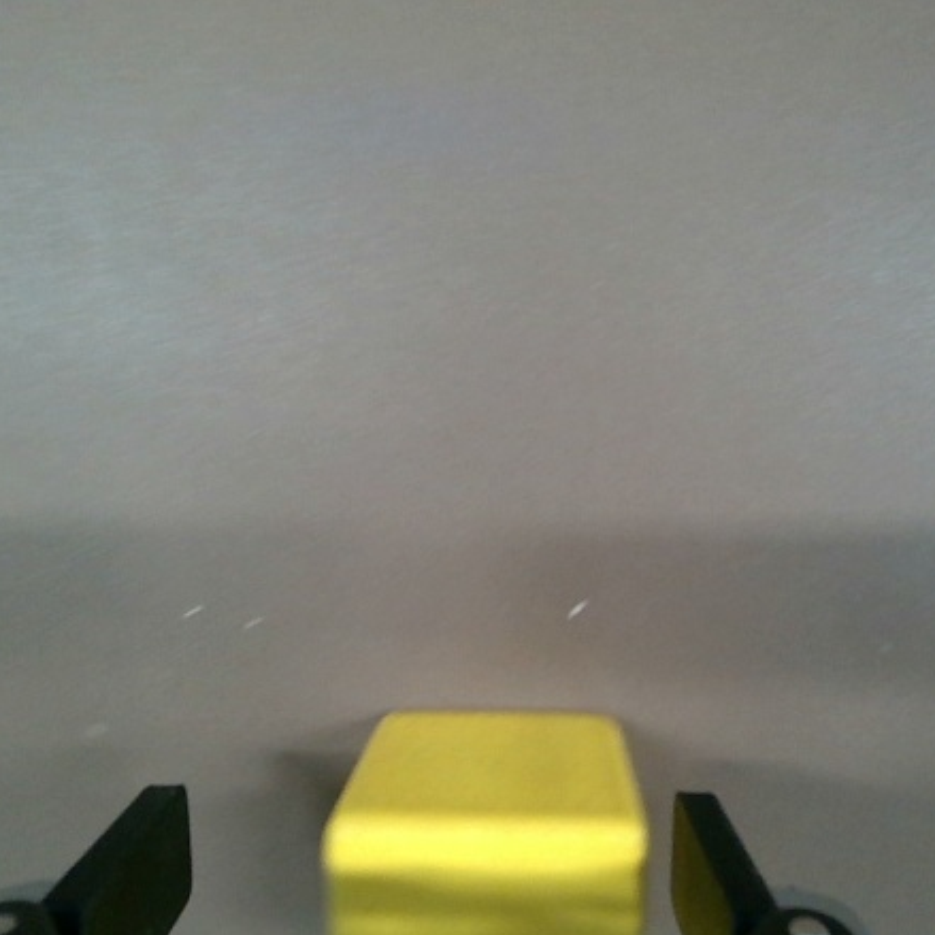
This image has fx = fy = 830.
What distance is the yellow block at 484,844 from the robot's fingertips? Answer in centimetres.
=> 4.1 centimetres
